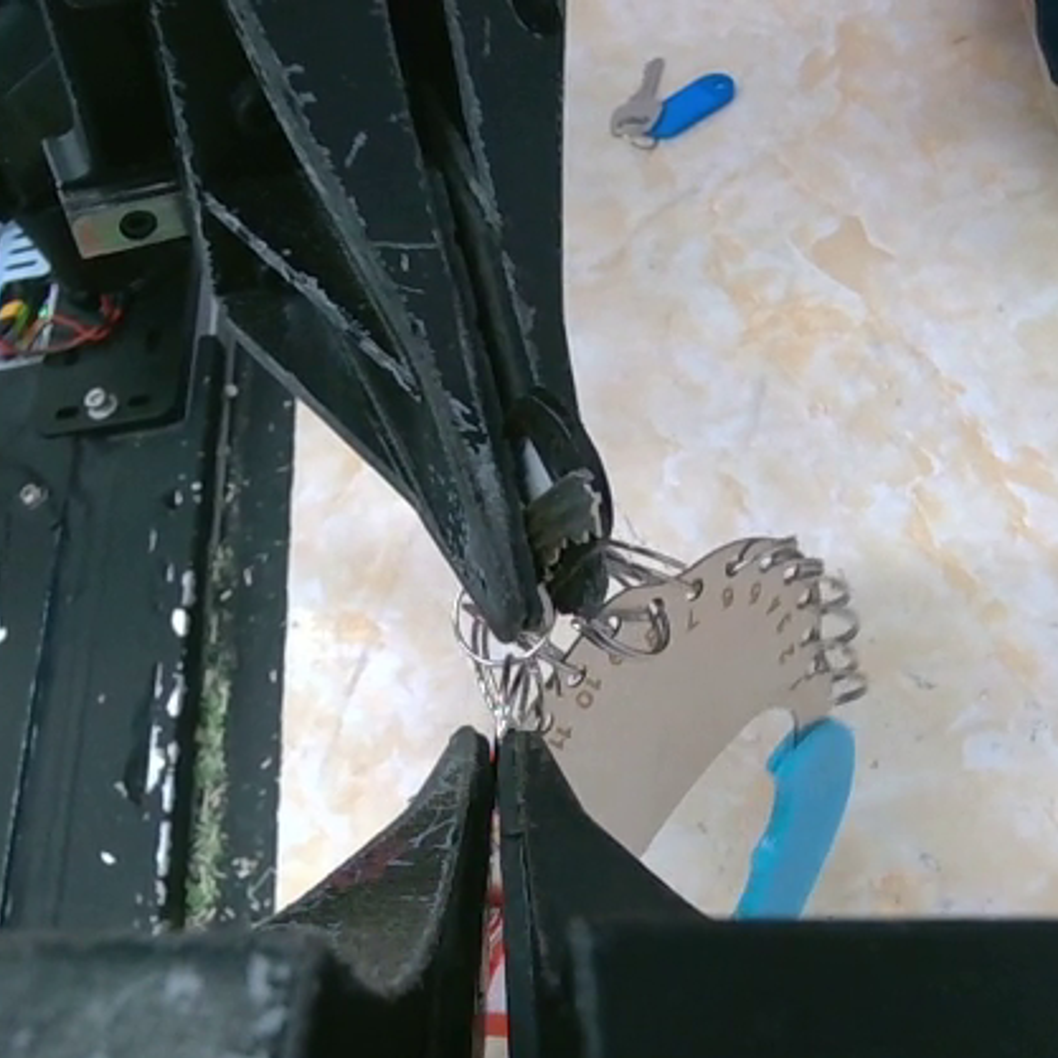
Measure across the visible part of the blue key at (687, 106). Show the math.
Physical span ≈ 4.7 cm
Opposite edges: (648, 130), (733, 79)
Span in the image = √((733 − 648)² + (130 − 79)²) = 99 px
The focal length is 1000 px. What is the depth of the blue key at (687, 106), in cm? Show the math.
Distance from the camera = focal length × physical span ÷ span in the image = 1000 × 4.7 ÷ 99 = 47.5 cm
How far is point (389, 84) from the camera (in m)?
0.11
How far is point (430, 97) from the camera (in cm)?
12.1
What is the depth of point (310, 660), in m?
0.38
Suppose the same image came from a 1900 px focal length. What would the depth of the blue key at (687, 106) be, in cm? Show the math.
Distance from the camera = focal length × physical span ÷ span in the image = 1900 × 4.7 ÷ 99 = 90.2 cm
